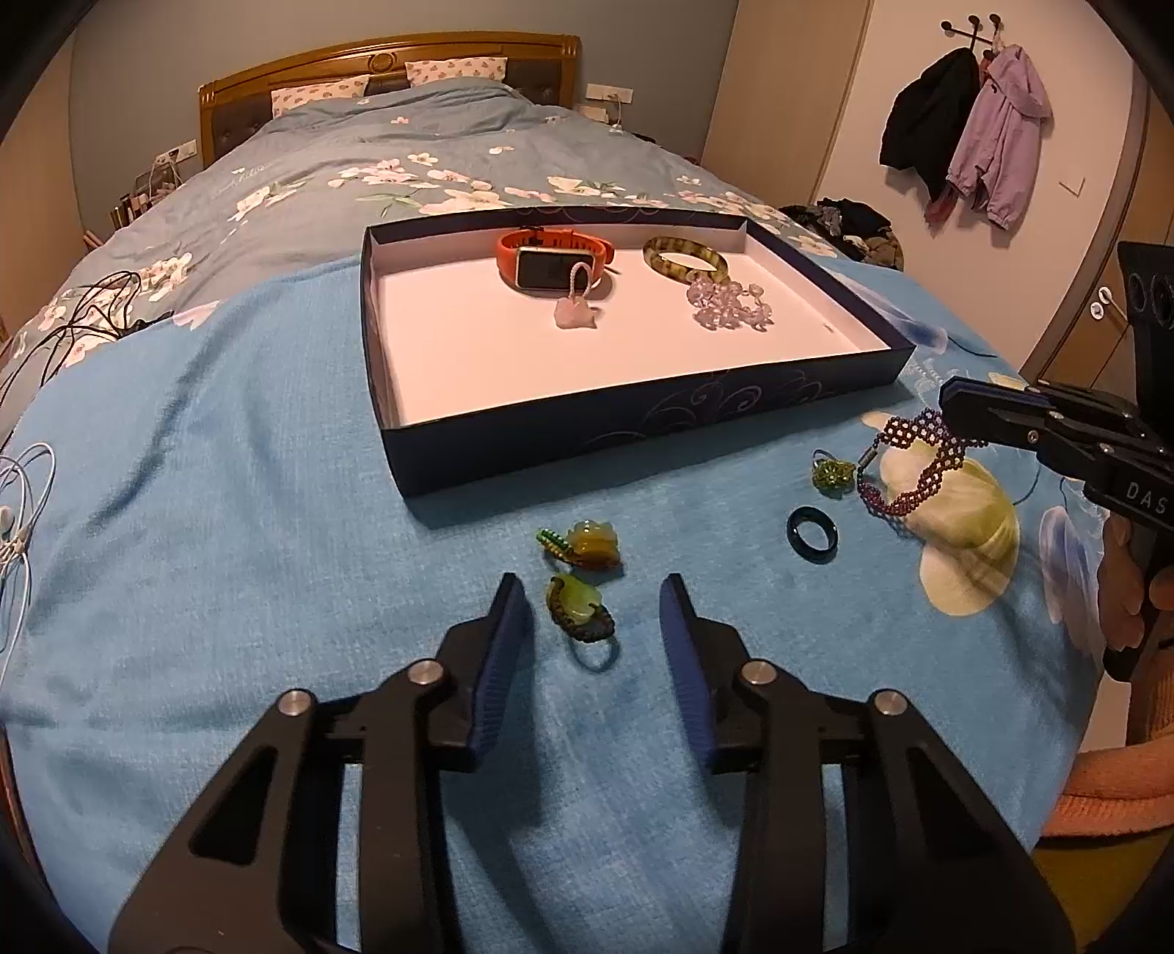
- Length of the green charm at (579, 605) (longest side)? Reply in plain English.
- The longest side of the green charm at (579, 605) is approximately 2.3 cm.
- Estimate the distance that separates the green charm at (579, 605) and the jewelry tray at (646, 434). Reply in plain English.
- Measured in 3D, the distance from the green charm at (579, 605) to the jewelry tray at (646, 434) is 7.7 cm.
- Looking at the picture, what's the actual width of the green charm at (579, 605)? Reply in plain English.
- Width-wise, the green charm at (579, 605) comes in at 1.5 cm.
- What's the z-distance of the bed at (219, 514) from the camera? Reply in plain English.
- The bed at (219, 514) has a depth from the camera of 12.4 cm.
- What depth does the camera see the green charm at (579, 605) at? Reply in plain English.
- Measured from the camera, the green charm at (579, 605) is 12.4 cm away.
